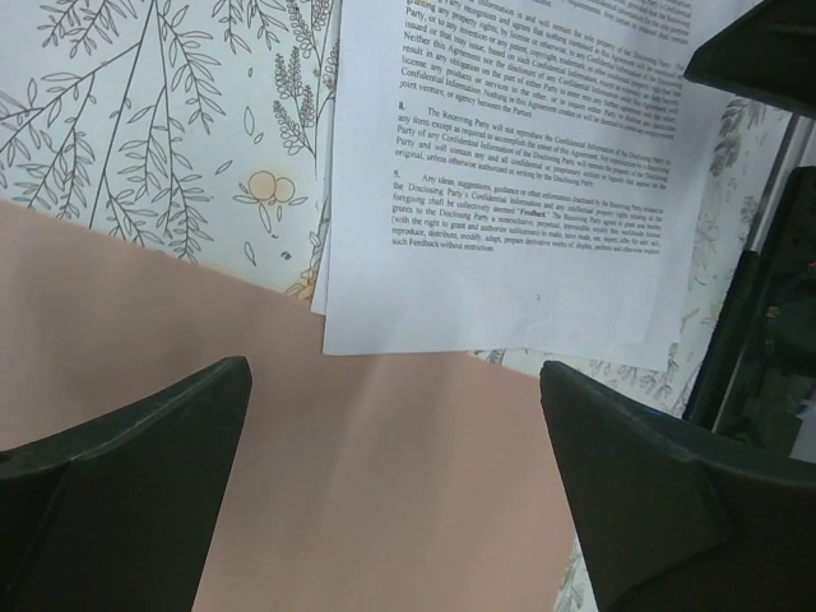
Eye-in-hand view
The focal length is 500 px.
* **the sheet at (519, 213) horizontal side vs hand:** right
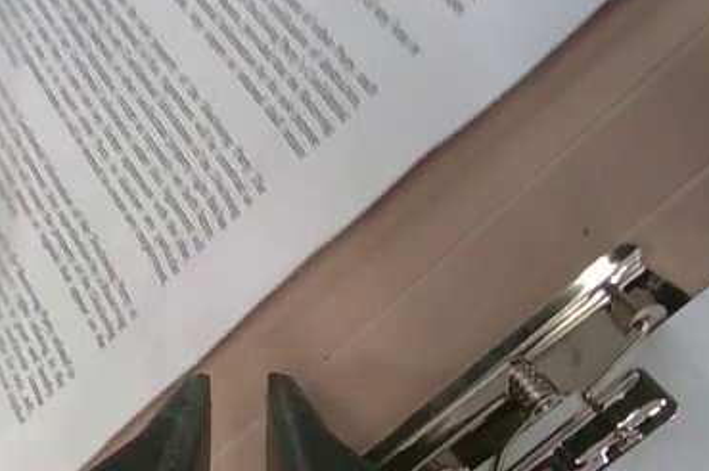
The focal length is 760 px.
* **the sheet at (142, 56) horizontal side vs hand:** left
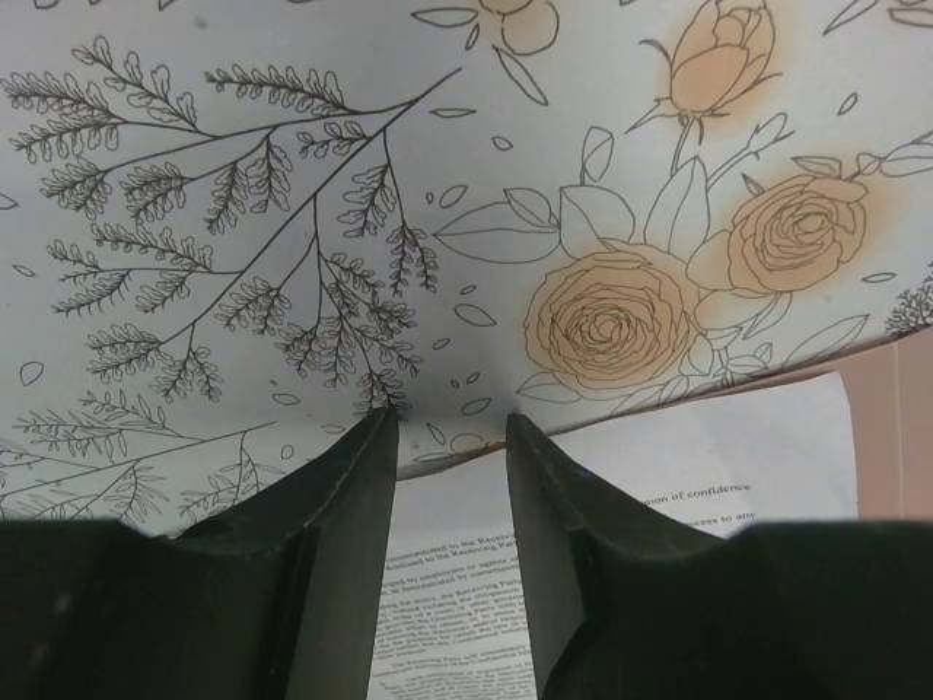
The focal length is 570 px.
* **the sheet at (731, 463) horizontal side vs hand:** right
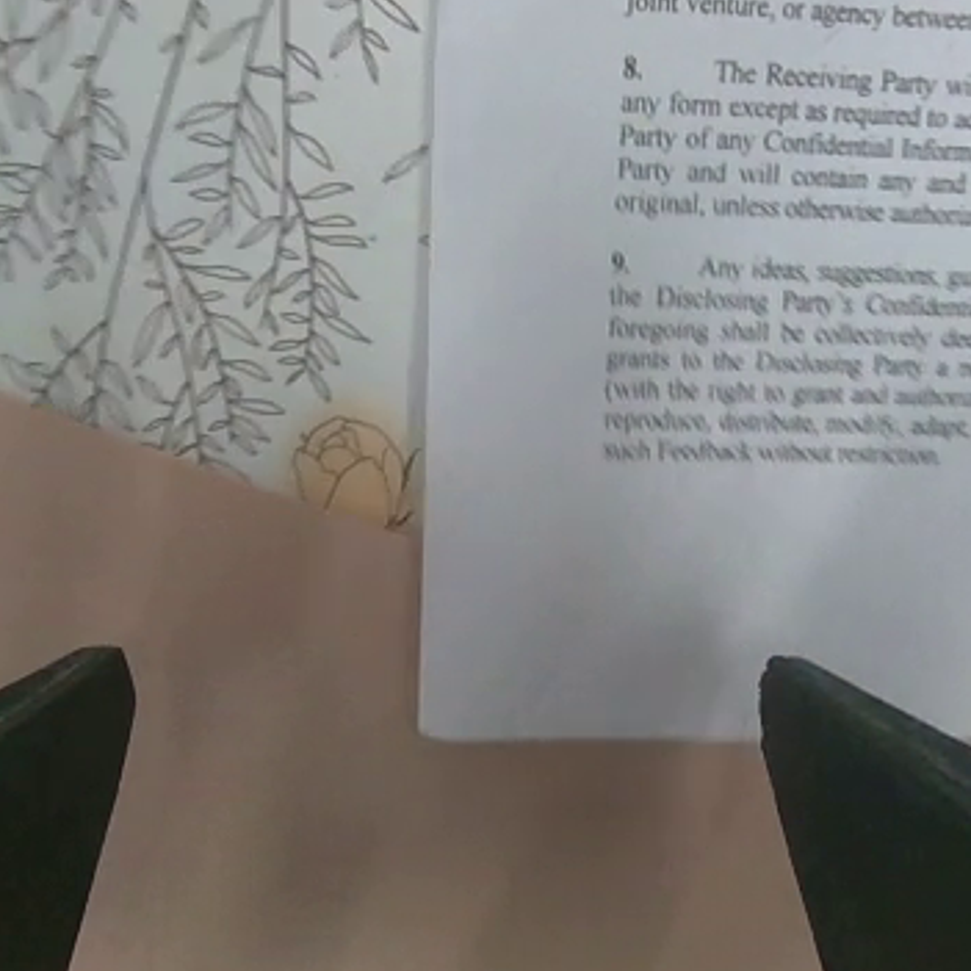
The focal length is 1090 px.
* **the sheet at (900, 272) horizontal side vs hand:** right
